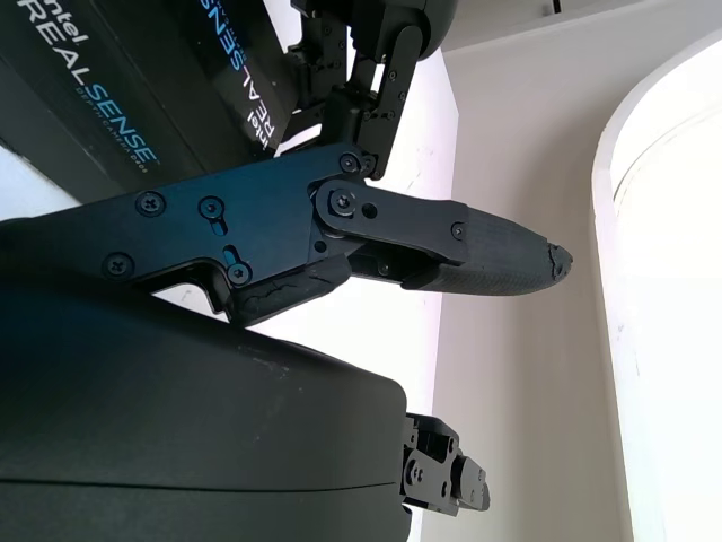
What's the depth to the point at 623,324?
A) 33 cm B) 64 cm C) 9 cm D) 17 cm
B
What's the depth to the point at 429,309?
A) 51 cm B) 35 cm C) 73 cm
C
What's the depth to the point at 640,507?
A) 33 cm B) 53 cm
B
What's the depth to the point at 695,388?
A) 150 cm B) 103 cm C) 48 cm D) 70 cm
D
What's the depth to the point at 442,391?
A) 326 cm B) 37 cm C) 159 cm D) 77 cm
D
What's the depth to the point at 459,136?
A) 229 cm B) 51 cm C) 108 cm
C
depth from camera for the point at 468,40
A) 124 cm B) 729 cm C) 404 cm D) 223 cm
A
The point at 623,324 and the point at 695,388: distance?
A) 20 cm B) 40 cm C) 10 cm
A
